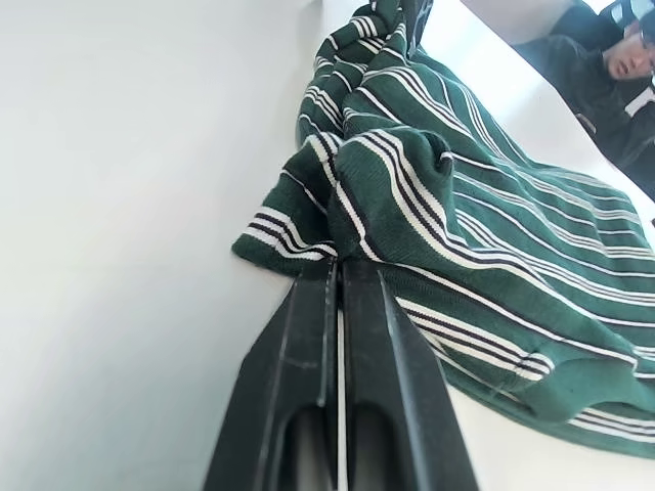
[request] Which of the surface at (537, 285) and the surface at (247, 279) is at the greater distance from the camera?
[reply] the surface at (537, 285)
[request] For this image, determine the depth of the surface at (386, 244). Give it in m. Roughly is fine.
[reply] 0.10 m
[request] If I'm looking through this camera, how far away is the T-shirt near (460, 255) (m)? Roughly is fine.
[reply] 0.11 m
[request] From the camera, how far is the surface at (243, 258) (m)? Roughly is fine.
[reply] 0.10 m
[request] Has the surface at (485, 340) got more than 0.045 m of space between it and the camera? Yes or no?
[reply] yes
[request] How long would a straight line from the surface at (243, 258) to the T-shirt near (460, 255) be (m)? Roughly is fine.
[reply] 0.07 m
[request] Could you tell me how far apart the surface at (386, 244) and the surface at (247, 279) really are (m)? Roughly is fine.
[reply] 0.04 m
